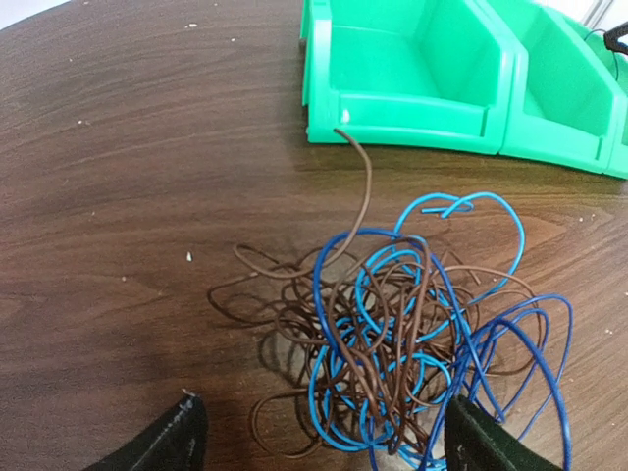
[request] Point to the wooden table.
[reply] column 118, row 196
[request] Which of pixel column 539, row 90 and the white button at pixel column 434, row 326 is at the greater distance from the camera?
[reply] Not visible.
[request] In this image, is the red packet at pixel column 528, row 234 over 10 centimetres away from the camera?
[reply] Not in frame.
